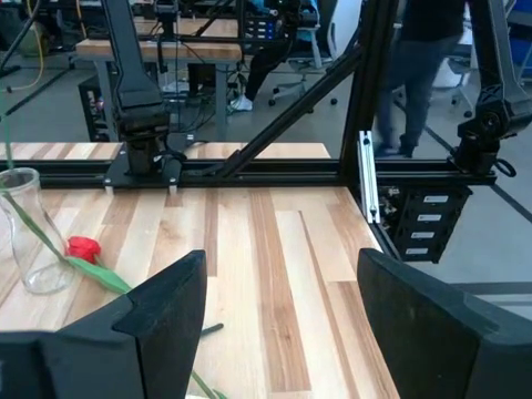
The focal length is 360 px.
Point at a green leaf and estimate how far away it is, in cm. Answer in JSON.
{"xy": [109, 278], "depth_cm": 41.9}
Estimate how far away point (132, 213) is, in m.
0.56
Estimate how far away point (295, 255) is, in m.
0.49
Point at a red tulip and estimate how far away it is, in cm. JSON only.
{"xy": [84, 247], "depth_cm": 44.7}
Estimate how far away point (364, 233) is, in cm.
53.6
